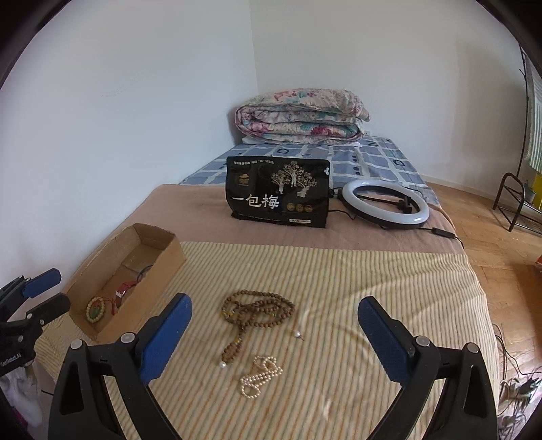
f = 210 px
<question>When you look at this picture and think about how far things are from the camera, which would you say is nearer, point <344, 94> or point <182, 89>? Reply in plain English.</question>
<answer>Point <182, 89>, I think.</answer>
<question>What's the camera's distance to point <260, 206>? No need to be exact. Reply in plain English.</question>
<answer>47 cm from the camera.</answer>
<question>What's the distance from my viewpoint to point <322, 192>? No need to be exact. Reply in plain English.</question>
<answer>The depth is 41 cm.</answer>
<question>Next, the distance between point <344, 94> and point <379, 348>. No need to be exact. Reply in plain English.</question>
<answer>Around 114 cm, point to point.</answer>
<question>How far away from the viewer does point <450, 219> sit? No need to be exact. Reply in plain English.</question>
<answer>Around 44 cm.</answer>
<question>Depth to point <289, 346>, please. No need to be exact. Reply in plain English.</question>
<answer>Point <289, 346> sits about 25 cm away.</answer>
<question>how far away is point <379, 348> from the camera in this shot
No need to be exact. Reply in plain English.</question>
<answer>Point <379, 348> sits about 8 cm away.</answer>
